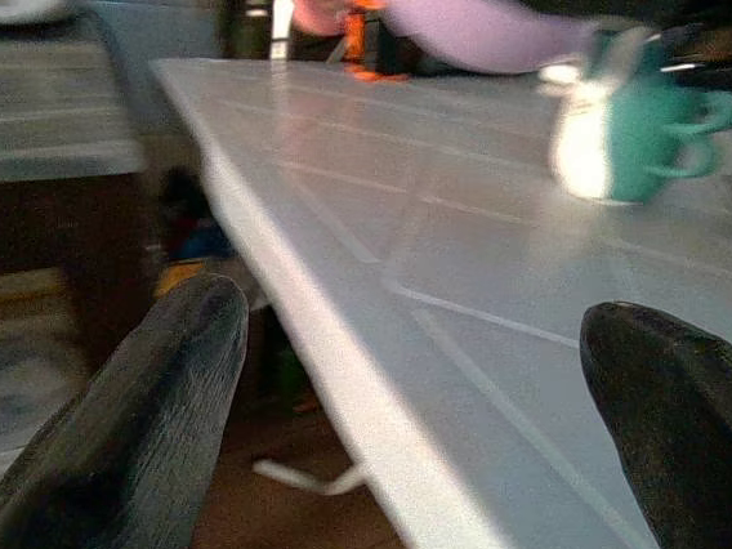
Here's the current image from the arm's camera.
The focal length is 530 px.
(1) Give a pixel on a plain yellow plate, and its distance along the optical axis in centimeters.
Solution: I can't find the plain yellow plate in this picture.
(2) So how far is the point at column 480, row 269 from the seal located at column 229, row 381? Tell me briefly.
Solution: I can't tell, because I don't see any seal.
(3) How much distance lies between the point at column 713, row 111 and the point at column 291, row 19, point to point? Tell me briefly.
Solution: My estimate is 51.3 centimeters.
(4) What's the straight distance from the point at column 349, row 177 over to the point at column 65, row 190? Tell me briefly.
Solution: They're about 18.5 centimeters apart.
